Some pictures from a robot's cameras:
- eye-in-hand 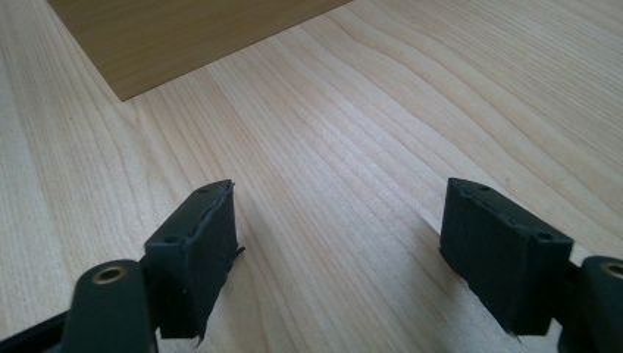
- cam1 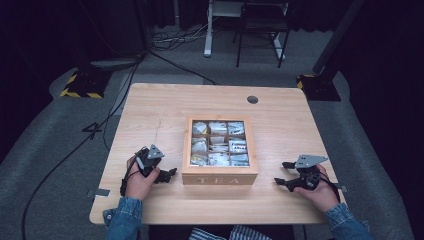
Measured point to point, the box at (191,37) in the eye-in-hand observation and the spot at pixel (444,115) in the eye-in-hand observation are 110 mm apart.
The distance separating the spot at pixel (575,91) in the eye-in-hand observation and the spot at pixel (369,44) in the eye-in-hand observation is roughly 92 mm.
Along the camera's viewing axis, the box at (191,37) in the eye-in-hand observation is 134 mm out.
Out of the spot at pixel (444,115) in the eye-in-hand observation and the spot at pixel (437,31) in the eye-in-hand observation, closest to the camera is the spot at pixel (444,115) in the eye-in-hand observation.
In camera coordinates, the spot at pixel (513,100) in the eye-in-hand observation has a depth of 135 mm.
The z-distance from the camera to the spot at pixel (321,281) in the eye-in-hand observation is 98 mm.
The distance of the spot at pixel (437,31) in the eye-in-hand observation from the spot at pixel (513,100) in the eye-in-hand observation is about 52 mm.
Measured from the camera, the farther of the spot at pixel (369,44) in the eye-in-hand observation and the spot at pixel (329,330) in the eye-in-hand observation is the spot at pixel (369,44) in the eye-in-hand observation.
